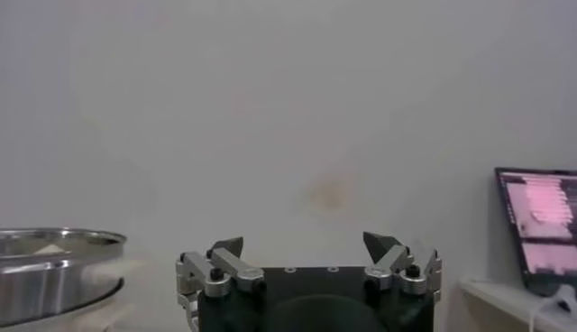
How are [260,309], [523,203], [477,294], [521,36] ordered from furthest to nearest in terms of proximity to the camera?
[521,36] → [523,203] → [477,294] → [260,309]

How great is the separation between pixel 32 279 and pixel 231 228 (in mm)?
376

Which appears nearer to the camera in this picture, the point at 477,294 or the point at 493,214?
the point at 477,294

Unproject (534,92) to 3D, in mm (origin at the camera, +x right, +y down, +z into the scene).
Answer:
(561, -183, 678)

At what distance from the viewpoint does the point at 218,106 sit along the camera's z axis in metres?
0.708

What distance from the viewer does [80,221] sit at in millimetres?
693

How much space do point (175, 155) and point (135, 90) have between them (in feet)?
0.627

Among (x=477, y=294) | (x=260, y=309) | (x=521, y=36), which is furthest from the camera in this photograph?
(x=521, y=36)

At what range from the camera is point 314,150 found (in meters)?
0.685

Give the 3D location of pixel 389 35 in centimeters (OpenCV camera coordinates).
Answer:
(23.5, -32.2, 70.0)

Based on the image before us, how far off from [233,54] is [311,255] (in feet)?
1.663

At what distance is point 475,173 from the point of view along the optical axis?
2.174 ft

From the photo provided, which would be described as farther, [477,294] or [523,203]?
[523,203]

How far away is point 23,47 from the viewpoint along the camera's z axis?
73.5cm

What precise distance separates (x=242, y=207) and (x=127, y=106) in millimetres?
376

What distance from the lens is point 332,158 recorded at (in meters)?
0.681

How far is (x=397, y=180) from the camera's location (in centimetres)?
66.9

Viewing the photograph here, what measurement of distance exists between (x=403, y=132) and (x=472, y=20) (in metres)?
0.320

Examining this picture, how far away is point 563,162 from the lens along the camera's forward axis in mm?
662

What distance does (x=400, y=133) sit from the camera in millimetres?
679

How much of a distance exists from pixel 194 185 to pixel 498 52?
77.8cm

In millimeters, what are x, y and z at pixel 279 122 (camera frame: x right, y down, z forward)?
(-25, -115, 696)

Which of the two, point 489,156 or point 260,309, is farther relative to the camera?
point 489,156
